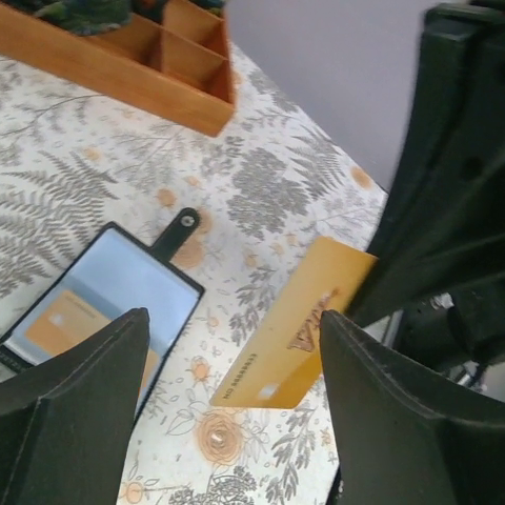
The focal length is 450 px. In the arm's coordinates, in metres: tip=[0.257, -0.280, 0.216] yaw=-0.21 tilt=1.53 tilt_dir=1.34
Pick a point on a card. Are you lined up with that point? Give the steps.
Card: at (298, 337)
Going straight down, the gripper lands at: (70, 453)
Offset right in the picture ≈ 0.042 m
Offset up in the picture ≈ 0.012 m
Picture right, in the arm's axes = (cos(yaw), sin(yaw)) = (cos(-0.21), sin(-0.21)) = (0.978, -0.208)
Picture up, in the arm's axes = (-sin(yaw), cos(yaw)) = (0.208, 0.978)
Move = offset right × picture right + offset up × picture up = 0.042 × (0.978, -0.208) + 0.012 × (0.208, 0.978) = (0.044, 0.003) m
New position = tip + move = (0.257, -0.280) + (0.044, 0.003) = (0.301, -0.277) m
Length of the move = √(0.044² + 0.003²) = 0.044 m
Lined up (within 0.02 m)? 0.044 ≥ 0.02, so no
